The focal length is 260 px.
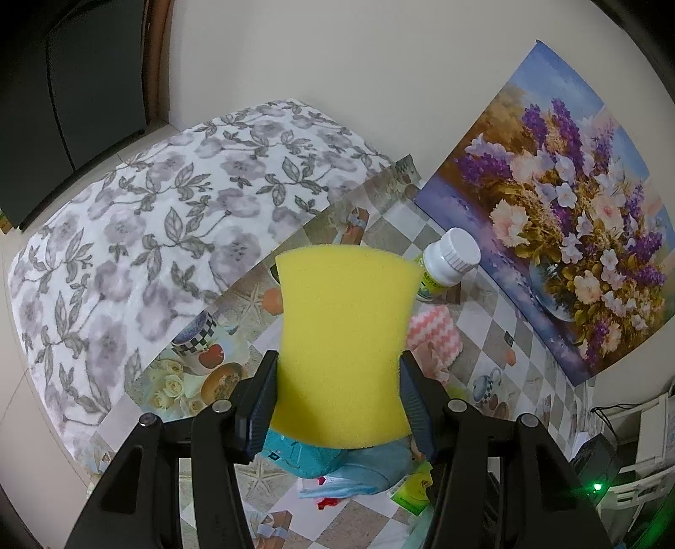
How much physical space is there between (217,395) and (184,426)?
0.169m

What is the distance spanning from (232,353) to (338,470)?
0.488 ft

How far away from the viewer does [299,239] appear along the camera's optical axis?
0.975 feet

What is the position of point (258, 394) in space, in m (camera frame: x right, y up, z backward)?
(-0.028, -0.037, -0.085)

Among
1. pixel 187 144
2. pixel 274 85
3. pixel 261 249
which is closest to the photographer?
pixel 261 249

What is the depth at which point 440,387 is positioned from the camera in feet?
0.292

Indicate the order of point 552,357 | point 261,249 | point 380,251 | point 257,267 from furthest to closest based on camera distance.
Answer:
point 552,357 > point 261,249 > point 257,267 > point 380,251

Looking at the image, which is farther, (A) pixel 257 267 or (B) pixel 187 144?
(B) pixel 187 144

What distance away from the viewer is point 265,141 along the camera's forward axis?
38.8 cm

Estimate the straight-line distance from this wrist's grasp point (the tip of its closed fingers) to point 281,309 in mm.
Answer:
156

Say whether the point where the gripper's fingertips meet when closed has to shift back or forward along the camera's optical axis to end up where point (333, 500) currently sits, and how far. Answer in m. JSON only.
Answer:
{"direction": "forward", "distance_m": 0.052}

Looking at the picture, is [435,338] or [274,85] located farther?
[274,85]

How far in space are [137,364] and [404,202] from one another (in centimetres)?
45.3

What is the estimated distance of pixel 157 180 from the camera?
0.292 metres

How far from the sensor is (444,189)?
0.386 meters

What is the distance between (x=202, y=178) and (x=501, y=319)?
0.528 metres

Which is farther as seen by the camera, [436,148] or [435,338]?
[436,148]

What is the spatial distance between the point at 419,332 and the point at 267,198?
26.9 cm

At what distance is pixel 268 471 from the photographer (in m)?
0.201

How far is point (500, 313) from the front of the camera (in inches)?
15.13

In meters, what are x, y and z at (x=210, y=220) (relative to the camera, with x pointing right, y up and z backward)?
(-0.160, 0.088, -0.294)

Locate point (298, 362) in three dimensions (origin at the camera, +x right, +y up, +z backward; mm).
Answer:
(-17, -32, -112)

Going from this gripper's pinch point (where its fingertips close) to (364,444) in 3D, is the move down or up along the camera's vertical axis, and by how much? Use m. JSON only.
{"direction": "down", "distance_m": 0.035}

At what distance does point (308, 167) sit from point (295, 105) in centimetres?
23.9

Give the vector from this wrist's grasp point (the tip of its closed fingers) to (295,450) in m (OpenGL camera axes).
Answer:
(-0.026, -0.071, -0.016)

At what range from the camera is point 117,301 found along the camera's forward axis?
0.214 metres

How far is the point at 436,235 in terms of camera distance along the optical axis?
41.3cm
